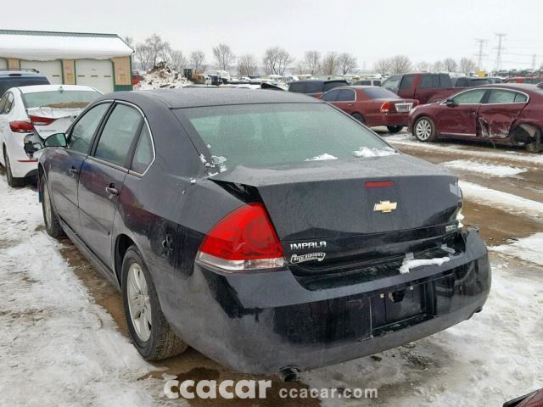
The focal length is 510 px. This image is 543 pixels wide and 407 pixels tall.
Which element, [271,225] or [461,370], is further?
[461,370]

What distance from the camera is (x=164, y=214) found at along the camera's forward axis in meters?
2.76

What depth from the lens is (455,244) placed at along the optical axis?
116 inches

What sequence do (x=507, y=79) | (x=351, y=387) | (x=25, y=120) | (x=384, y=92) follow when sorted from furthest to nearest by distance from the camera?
(x=507, y=79) > (x=384, y=92) > (x=25, y=120) > (x=351, y=387)

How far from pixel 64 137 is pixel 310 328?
339 centimetres

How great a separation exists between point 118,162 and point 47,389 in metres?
1.50

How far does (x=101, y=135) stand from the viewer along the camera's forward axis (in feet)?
13.2

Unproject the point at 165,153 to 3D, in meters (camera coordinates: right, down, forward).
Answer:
(-0.61, -0.29, 2.97)

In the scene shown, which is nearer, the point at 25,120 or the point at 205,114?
the point at 205,114

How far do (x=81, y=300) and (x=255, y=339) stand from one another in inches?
87.0

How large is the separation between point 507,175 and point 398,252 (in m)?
7.48

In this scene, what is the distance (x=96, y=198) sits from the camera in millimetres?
3723

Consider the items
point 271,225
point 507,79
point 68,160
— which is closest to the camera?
point 271,225

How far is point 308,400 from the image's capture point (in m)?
2.79

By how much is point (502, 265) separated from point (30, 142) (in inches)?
256

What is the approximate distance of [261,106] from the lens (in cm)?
352

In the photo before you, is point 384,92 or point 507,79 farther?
point 507,79

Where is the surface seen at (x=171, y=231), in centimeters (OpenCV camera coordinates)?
(-52, 14, 266)

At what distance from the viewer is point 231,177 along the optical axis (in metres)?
2.58

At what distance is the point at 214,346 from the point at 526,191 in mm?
6973

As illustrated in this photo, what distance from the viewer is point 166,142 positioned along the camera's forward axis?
9.87 ft

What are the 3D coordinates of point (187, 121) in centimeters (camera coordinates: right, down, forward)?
(-50, -49, 307)

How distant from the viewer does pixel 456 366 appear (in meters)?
3.08
